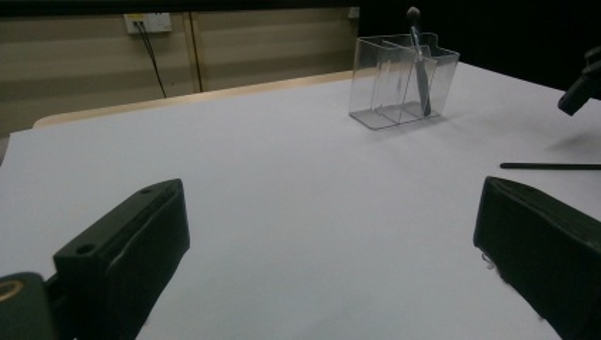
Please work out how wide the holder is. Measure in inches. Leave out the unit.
5.1
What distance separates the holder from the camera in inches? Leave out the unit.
14.2
